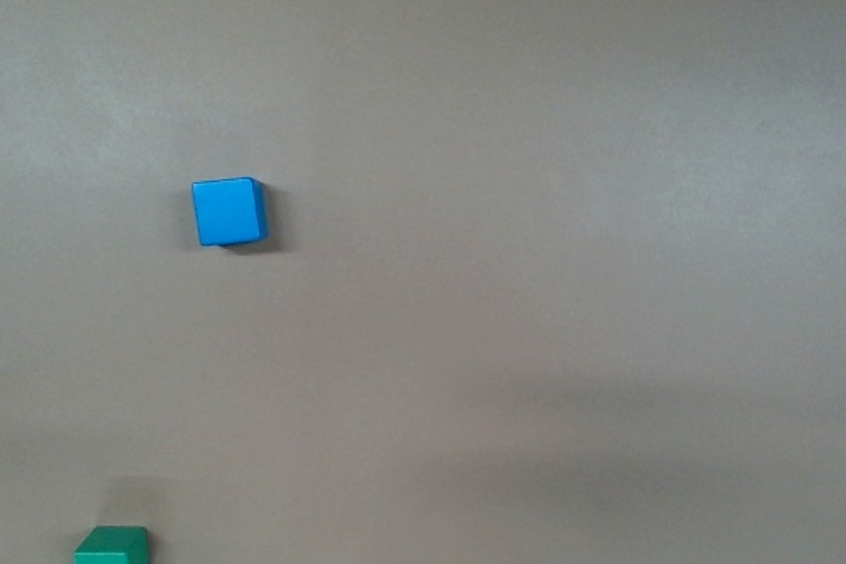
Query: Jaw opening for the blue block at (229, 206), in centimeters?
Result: 5.3 cm.
